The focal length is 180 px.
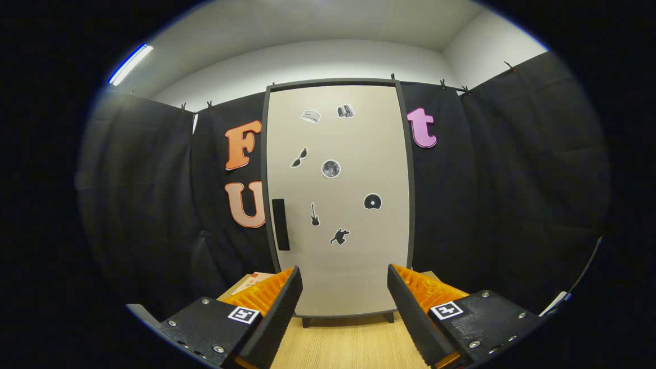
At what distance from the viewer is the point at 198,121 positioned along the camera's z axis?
1.679 ft

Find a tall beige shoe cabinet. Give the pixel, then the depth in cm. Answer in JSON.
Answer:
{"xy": [339, 201], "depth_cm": 24.2}

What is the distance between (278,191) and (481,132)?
643 mm

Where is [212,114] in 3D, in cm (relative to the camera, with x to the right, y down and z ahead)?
(-40.9, -28.4, 51.1)

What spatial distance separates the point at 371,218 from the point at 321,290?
15.9 centimetres

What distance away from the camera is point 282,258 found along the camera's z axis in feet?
0.817

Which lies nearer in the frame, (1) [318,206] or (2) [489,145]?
(1) [318,206]

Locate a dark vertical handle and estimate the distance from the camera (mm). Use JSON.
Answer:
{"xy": [280, 224], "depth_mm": 245}

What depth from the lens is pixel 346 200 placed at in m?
0.241

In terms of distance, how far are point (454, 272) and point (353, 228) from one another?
23.19 inches

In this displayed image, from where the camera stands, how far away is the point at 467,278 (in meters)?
0.484

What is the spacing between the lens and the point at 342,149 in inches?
9.48

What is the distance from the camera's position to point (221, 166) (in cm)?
50.8

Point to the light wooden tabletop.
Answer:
(342, 348)

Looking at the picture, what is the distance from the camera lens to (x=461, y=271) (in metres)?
0.487

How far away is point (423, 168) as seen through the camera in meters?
0.497

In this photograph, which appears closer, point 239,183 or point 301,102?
point 301,102

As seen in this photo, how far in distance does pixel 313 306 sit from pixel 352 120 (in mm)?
347

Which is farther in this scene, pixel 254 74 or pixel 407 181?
pixel 254 74

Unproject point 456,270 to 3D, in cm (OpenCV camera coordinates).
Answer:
(47.2, 36.2, 49.0)
